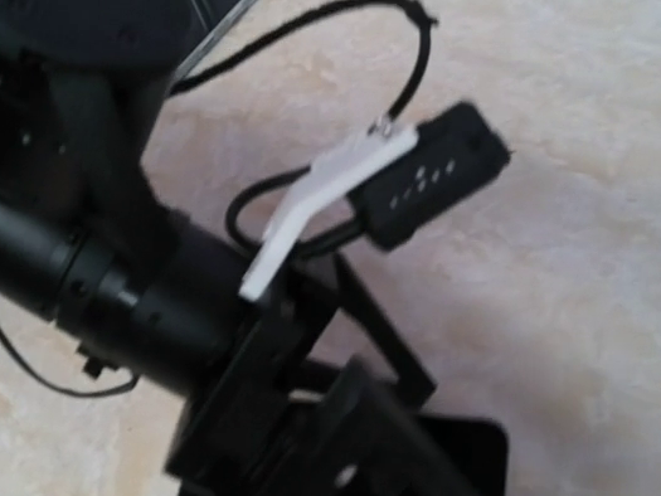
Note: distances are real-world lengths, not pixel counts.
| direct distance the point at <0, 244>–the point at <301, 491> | 12.0 cm |
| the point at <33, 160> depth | 15.6 cm |
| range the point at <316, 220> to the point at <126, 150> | 21.6 cm |
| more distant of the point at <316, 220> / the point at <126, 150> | the point at <316, 220> |
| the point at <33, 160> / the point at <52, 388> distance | 22.3 cm |
